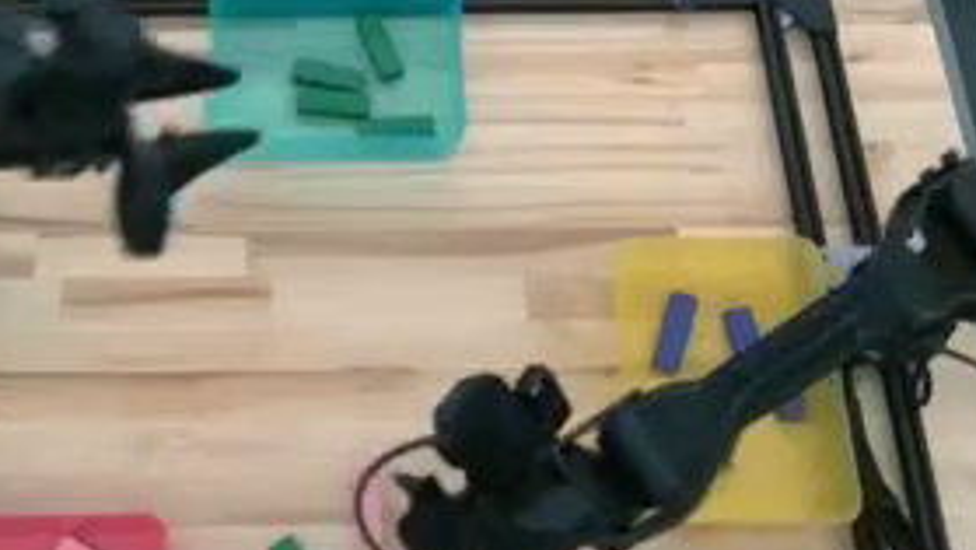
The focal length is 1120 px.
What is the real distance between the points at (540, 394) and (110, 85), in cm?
42.6
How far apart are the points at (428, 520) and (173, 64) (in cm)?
37.0
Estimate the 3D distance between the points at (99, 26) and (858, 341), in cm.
48.0
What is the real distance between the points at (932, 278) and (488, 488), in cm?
34.2
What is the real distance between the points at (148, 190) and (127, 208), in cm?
1.6
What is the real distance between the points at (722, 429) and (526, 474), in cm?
15.8
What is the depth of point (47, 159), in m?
0.683
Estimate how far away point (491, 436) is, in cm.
80.4
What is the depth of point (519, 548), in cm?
70.2
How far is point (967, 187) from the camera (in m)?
0.675
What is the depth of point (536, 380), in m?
0.877
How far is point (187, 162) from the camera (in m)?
0.710
